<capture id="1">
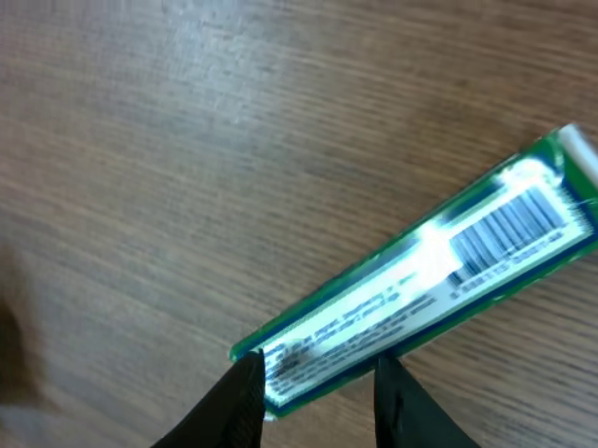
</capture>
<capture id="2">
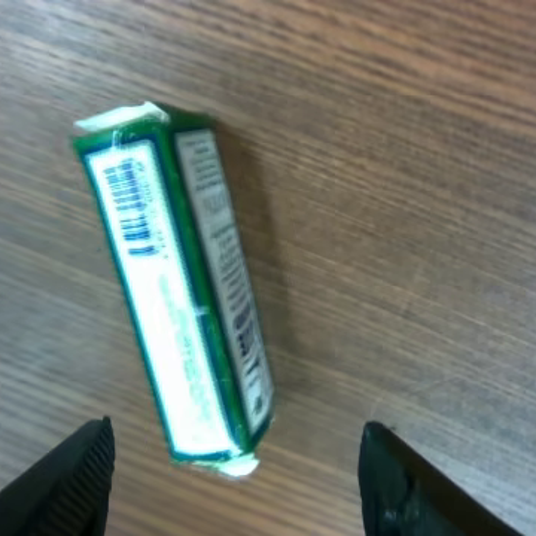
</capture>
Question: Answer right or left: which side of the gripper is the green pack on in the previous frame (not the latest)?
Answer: right

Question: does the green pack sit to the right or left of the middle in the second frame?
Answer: left

